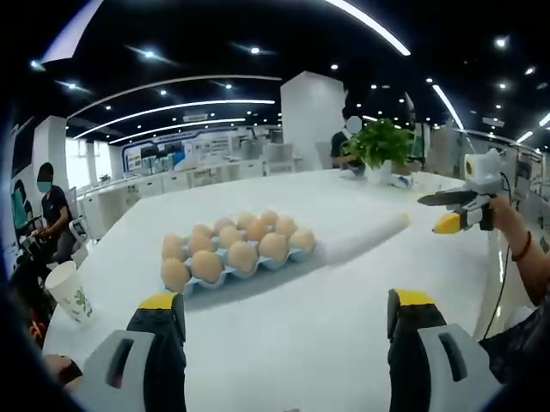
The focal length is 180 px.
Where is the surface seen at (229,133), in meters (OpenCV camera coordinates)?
(-1.666, -2.400, 5.271)

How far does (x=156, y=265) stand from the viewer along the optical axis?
0.267m

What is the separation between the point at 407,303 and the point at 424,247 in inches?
11.17

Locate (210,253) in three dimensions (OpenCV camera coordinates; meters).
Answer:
(-0.093, 0.058, 0.219)

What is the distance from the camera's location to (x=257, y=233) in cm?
27.9

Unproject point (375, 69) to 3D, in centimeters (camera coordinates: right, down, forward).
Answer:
(201.2, -302.4, 270.1)

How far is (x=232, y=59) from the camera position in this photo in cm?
254.7

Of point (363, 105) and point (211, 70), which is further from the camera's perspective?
point (363, 105)

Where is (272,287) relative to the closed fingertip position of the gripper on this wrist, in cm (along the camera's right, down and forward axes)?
(-1.0, 5.5, 10.6)

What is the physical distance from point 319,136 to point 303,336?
11.867ft

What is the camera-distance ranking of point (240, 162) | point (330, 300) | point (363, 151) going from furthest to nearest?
1. point (240, 162)
2. point (363, 151)
3. point (330, 300)

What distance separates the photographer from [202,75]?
2.852 metres

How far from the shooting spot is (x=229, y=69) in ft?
9.547

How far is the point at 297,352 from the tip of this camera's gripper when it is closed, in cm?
8.9

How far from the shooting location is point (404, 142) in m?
0.721

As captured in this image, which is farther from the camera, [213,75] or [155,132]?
[155,132]

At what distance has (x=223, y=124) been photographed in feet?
16.826

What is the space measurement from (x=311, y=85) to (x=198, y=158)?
8.488ft

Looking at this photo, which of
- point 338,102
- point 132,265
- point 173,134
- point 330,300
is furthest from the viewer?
point 173,134

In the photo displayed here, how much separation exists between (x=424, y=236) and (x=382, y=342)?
29.1cm

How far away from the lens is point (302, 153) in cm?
364.4

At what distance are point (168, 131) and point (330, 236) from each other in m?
6.191

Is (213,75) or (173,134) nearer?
(213,75)

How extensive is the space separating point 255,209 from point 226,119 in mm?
5578

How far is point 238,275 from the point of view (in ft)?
0.733

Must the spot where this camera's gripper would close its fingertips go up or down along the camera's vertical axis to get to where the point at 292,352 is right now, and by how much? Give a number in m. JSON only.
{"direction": "down", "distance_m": 0.086}

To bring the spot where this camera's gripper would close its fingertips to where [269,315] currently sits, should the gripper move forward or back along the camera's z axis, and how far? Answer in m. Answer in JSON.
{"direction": "forward", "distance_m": 0.059}
